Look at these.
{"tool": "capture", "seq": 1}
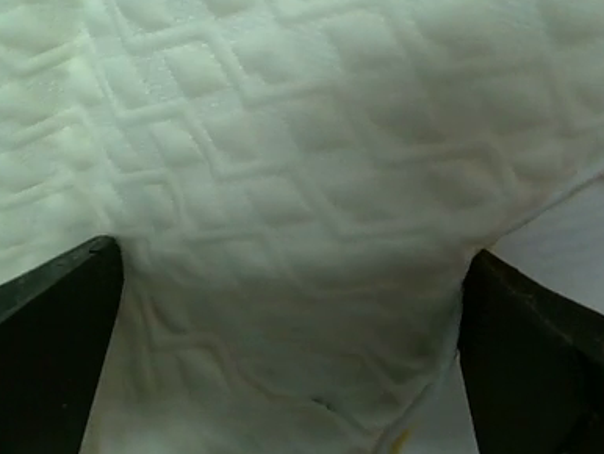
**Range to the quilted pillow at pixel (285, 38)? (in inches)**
In this image, the depth of the quilted pillow at pixel (285, 38) is roughly 4.1 inches.

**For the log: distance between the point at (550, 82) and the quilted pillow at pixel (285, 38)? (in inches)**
The Euclidean distance from the point at (550, 82) to the quilted pillow at pixel (285, 38) measures 1.8 inches.

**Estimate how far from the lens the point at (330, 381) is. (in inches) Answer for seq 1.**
Along the camera's viewing axis, the point at (330, 381) is 5.3 inches out.

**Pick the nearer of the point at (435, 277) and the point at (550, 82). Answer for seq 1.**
Of the point at (435, 277) and the point at (550, 82), the lower depth value goes to the point at (550, 82).

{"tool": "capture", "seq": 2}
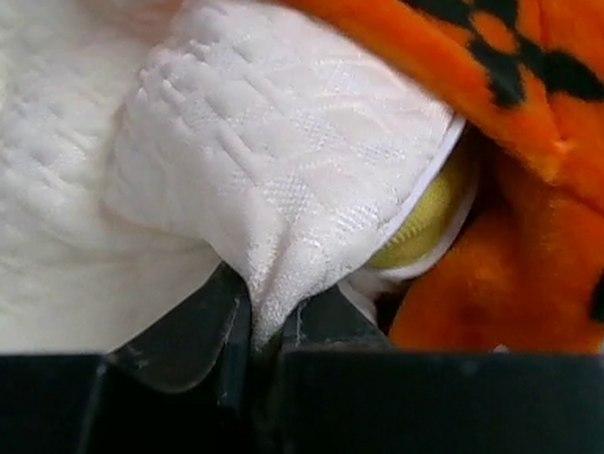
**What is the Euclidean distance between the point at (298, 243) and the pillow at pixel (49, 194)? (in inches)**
In the real scene, the point at (298, 243) and the pillow at pixel (49, 194) are separated by 3.5 inches, point to point.

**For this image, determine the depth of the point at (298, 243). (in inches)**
The range from the camera to the point at (298, 243) is 4.4 inches.

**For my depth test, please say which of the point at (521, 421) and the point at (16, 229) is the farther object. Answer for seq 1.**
Between the point at (521, 421) and the point at (16, 229), the more distant from the lens is the point at (16, 229).

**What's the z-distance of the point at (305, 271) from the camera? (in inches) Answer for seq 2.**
Looking through the camera, the point at (305, 271) is about 4.2 inches away.

